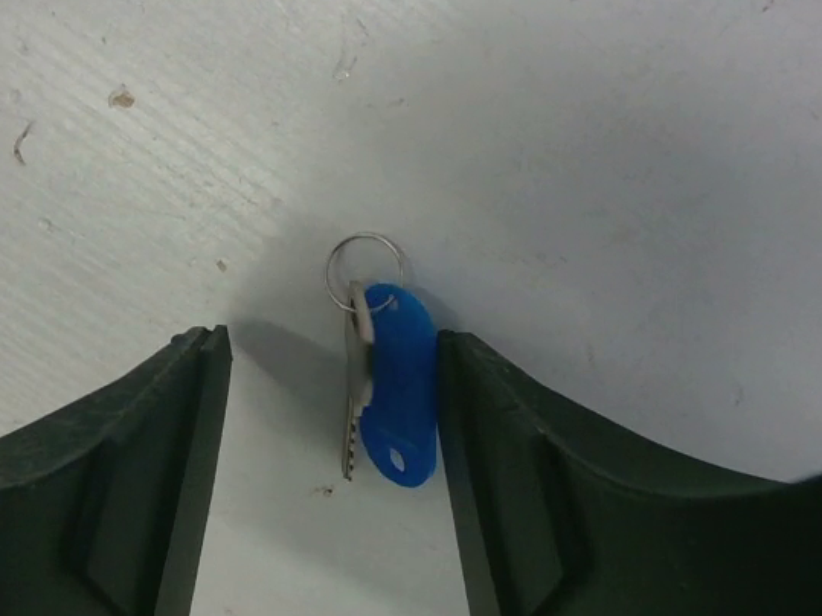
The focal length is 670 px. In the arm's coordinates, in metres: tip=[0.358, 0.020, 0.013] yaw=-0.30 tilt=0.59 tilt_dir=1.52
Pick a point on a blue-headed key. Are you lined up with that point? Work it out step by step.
Blue-headed key: at (398, 389)
Spot straight below the gripper: (334, 332)
Gap right in the picture ≈ 0.017 m
Gap up in the picture ≈ -0.010 m
Picture right, in the arm's axes = (cos(yaw), sin(yaw)) = (cos(-0.30), sin(-0.30)) = (0.955, -0.296)
Picture up, in the arm's axes = (-sin(yaw), cos(yaw)) = (0.296, 0.955)
Move = gap right * picture right + gap up * picture up = 0.017 * (0.955, -0.296) + (-0.010) * (0.296, 0.955) = (0.013, -0.015) m
New position = tip + move = (0.358, 0.020) + (0.013, -0.015) = (0.371, 0.005) m
Length of the move = sqrt(0.013^2 + (-0.015)^2) = 0.01985 m
Lined up (within 0.02 m)? 0.01985 < 0.02, so yes
